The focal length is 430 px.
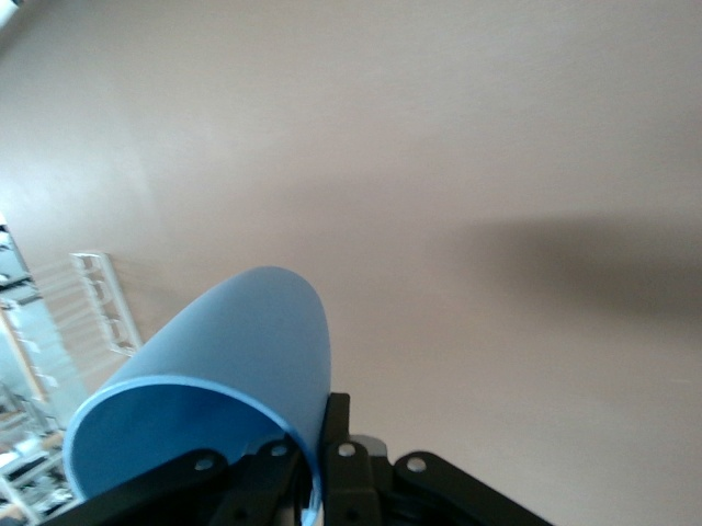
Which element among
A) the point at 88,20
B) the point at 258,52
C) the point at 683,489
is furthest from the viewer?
the point at 88,20

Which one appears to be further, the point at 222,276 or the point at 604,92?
the point at 222,276

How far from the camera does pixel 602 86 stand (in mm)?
261

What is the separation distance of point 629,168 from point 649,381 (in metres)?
0.16

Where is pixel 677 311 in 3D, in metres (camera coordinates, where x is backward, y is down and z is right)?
(-0.283, 0.032, 0.218)

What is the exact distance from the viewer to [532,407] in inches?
14.85

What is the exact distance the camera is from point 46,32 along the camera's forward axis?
63.9cm

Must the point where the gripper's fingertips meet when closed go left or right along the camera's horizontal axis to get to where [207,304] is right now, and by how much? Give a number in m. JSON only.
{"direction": "left", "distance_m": 0.040}

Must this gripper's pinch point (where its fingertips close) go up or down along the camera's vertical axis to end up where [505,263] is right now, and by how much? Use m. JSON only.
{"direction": "up", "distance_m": 0.061}

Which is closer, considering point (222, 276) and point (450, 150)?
point (450, 150)

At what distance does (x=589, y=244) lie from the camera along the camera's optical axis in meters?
0.30

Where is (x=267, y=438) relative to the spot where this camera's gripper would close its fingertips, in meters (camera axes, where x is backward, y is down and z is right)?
(0.037, -0.008, -0.015)

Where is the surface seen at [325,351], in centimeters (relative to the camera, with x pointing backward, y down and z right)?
(-16.2, 3.3, -1.1)

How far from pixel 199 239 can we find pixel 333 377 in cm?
27.5

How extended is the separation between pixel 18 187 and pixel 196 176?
71.8 centimetres

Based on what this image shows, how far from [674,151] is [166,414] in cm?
30.7

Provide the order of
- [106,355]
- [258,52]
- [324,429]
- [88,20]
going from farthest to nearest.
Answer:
[106,355] > [88,20] > [258,52] > [324,429]

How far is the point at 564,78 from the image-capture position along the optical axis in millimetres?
271

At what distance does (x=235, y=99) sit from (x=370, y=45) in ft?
0.59

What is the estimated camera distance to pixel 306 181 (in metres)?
0.44

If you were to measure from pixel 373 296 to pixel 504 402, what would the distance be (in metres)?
0.16

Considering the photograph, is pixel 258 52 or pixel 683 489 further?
pixel 258 52

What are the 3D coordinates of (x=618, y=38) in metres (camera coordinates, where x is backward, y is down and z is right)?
(-0.248, -0.134, 0.156)

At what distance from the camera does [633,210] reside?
0.906ft

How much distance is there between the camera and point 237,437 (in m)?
0.18

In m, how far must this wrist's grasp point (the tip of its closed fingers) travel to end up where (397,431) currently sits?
0.37

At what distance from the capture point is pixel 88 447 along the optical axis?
0.426ft
